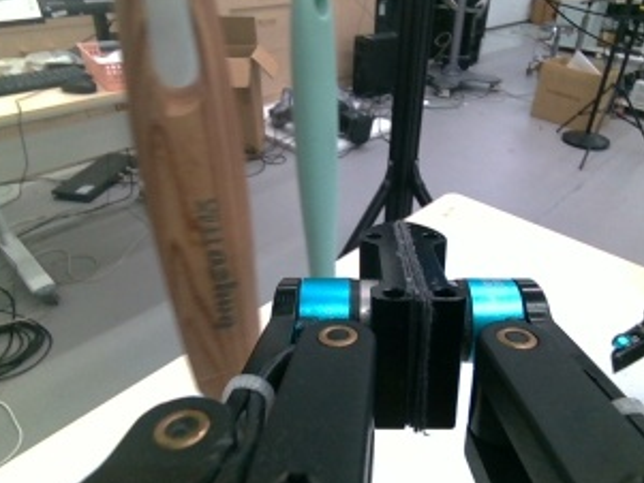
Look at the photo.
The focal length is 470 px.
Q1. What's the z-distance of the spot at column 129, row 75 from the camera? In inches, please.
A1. 3.6 in.

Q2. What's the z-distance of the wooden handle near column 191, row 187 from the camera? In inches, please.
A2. 4.0 in.

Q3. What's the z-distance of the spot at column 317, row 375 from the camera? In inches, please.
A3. 2.5 in.

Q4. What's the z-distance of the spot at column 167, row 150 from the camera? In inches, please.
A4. 3.8 in.

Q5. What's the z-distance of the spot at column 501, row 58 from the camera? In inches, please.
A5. 171.0 in.

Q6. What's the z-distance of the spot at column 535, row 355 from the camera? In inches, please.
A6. 2.6 in.

